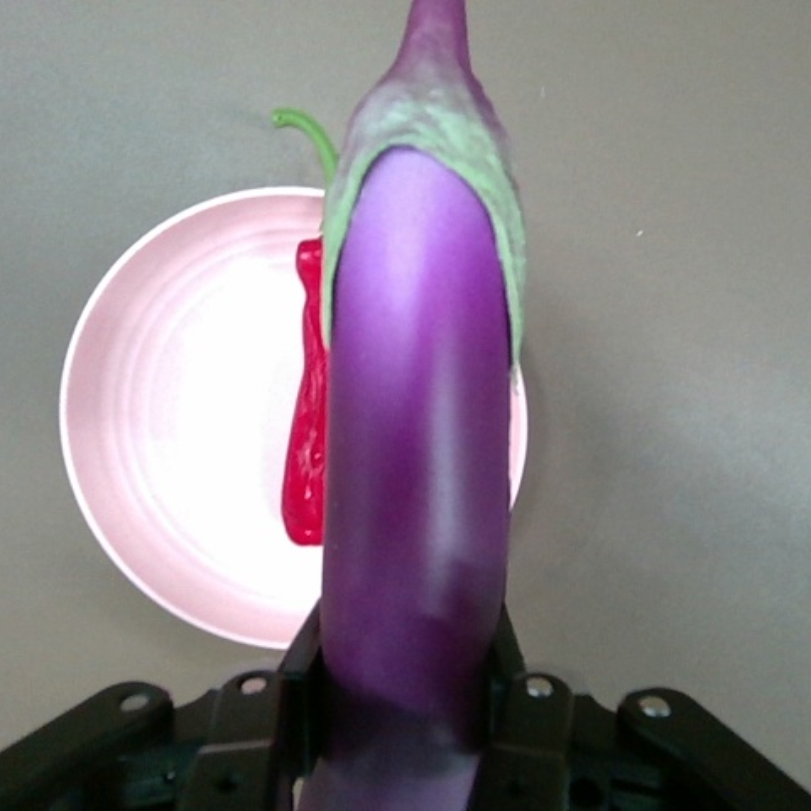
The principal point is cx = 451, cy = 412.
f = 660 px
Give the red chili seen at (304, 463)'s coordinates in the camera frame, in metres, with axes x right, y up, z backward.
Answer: (-0.063, -0.022, -0.284)
